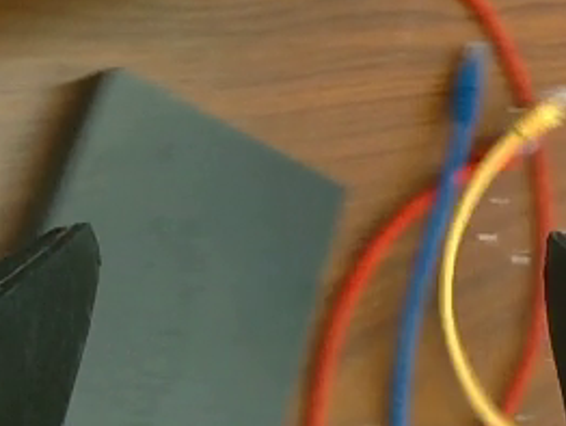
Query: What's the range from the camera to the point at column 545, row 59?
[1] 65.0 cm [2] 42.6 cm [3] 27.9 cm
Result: [2] 42.6 cm
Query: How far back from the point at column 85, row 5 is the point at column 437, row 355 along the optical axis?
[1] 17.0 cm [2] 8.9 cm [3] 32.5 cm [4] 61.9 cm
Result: [2] 8.9 cm
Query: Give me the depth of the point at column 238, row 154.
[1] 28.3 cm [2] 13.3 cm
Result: [1] 28.3 cm
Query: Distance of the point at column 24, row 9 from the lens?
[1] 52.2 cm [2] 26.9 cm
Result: [2] 26.9 cm
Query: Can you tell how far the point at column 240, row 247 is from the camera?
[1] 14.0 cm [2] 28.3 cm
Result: [2] 28.3 cm
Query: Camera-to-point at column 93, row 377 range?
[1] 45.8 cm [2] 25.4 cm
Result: [2] 25.4 cm
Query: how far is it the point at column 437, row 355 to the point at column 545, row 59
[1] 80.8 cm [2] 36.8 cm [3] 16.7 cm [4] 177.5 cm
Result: [3] 16.7 cm
